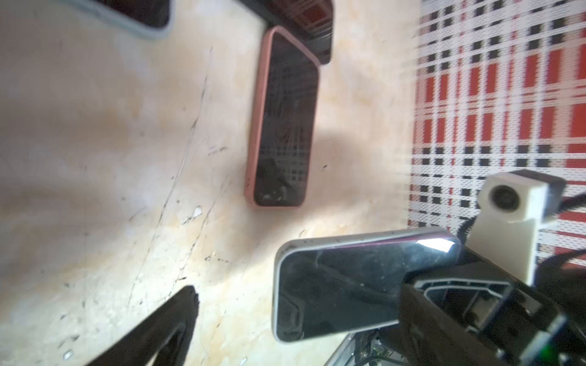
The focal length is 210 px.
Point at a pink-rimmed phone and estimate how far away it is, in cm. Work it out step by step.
Position in the image: (285, 99)
Opposite edges: (273, 207), (293, 36)
Apparent size = √((293 - 273)² + (207 - 36)²) = 172 px
Real size ≈ 15.0 cm
Depth = focal length · real size / apparent size = 210 · 15.0 / 172 = 18.3 cm
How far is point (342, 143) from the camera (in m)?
0.295
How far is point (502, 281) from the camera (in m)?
0.160
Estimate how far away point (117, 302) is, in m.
0.117
